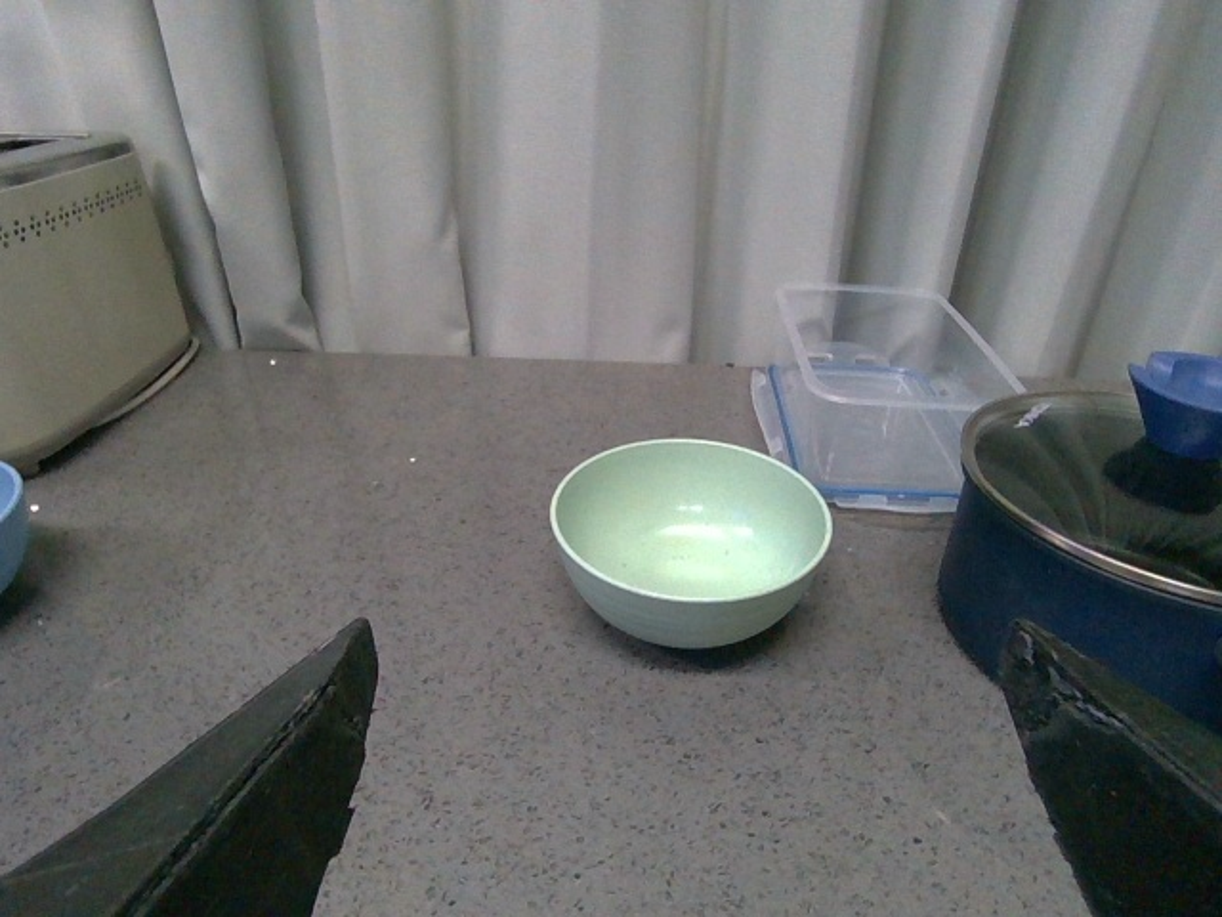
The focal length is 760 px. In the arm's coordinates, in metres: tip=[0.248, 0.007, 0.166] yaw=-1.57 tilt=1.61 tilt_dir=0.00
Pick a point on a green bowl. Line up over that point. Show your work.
Green bowl: pixel (692, 541)
Where the gripper would land: below the image
Offset right in the image ~ 0.033 m
Offset up in the image ~ 0.279 m
Image right, in the arm's axes = (cos(yaw), sin(yaw)) = (cos(-1.57), sin(-1.57)) = (0.001, -1.000)
Image up, in the arm's axes = (-sin(yaw), cos(yaw)) = (1.000, 0.001)
Move = offset right * image right + offset up * image up = 0.033 * (0.001, -1.000) + 0.279 * (1.000, 0.001) = (0.279, -0.033) m
Target = tip + move = (0.248, 0.007) + (0.279, -0.033) = (0.527, -0.026) m
Distance to move = sqrt(0.279**2 + (-0.033)**2) = 0.281 m
Already lined up (within 0.02 m)? 0.281 >= 0.02, so no
